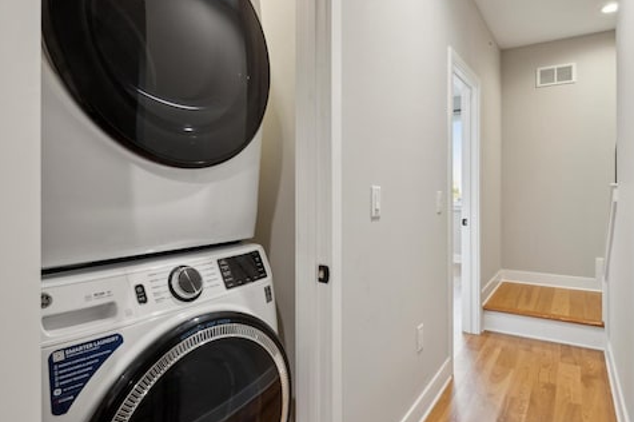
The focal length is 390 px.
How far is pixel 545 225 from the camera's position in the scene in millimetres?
3905

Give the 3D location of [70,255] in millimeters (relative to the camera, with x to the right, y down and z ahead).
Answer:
(-488, 86, 830)

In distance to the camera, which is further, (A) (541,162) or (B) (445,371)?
(A) (541,162)

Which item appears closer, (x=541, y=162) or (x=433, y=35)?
(x=433, y=35)

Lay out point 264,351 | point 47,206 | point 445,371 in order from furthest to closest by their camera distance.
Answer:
point 445,371 > point 264,351 > point 47,206

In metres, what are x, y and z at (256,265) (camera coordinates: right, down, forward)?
(-0.17, 0.16, 1.19)

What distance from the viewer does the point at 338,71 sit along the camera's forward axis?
128 cm

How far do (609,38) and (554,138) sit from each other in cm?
103

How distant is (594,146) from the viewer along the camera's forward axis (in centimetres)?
358

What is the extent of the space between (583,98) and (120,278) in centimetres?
427

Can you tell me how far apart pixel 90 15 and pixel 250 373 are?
91 cm

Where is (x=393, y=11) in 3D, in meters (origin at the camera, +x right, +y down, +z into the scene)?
(0.34, -0.89, 1.67)

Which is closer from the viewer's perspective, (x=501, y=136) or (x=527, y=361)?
(x=527, y=361)

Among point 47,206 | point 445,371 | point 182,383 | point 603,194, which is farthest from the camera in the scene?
point 603,194

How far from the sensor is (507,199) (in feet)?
13.4

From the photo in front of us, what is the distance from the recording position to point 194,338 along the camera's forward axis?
926 millimetres

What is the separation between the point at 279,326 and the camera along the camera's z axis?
61.6 inches

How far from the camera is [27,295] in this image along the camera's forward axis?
53 centimetres

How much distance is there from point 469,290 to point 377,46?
2405 mm

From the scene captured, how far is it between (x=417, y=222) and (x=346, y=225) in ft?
2.35

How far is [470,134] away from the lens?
3.16 m

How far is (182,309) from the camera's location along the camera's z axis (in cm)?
94

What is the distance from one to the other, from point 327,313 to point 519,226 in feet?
11.5
